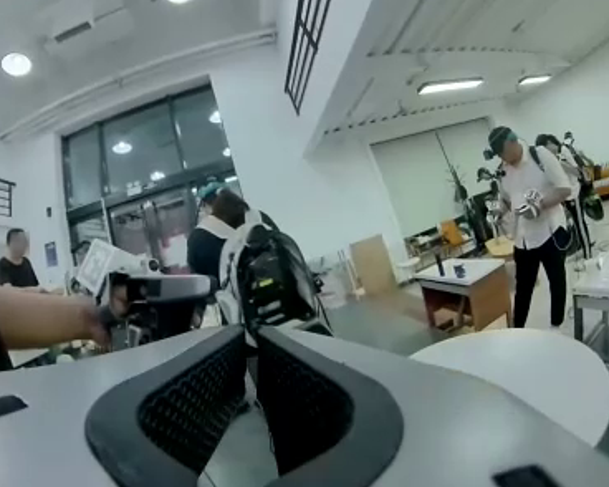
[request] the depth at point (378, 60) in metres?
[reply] approximately 2.29 metres
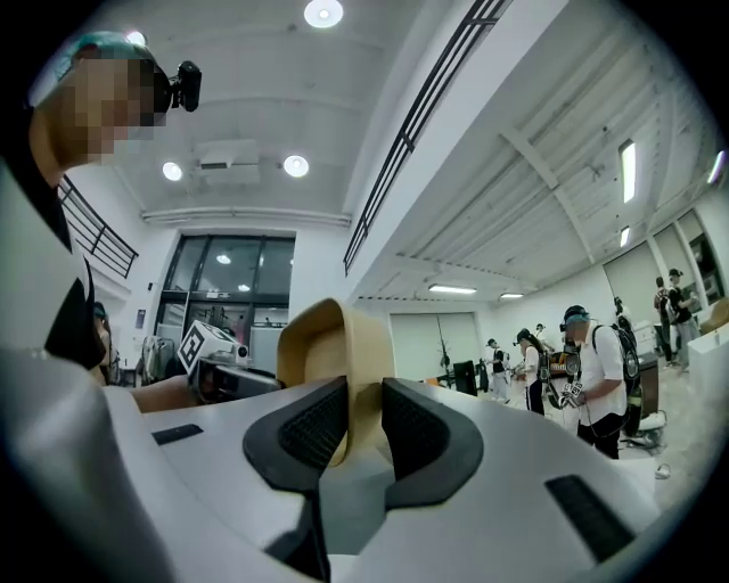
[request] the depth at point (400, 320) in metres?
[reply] approximately 4.55 metres
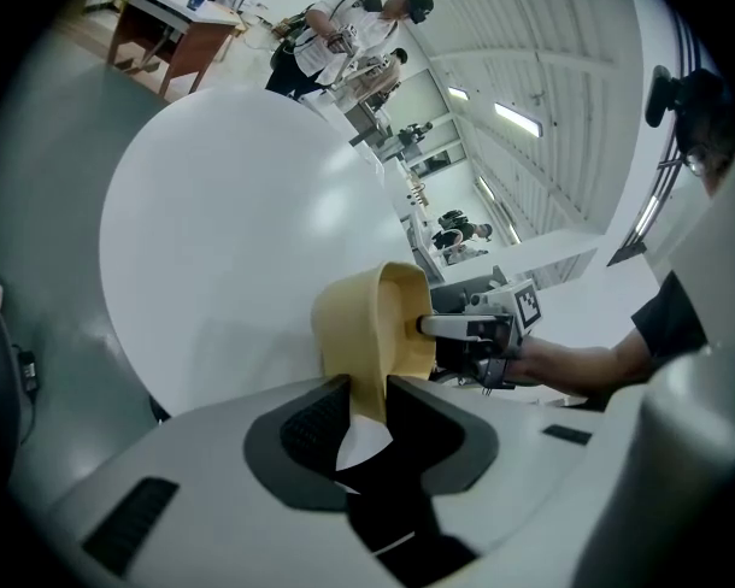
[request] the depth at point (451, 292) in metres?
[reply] approximately 1.46 metres
